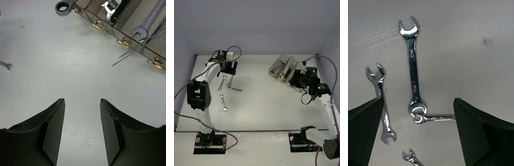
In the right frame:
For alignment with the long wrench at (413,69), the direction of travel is left.
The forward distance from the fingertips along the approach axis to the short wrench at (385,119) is 3.1 cm.
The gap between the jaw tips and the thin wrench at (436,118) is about 12.6 cm.
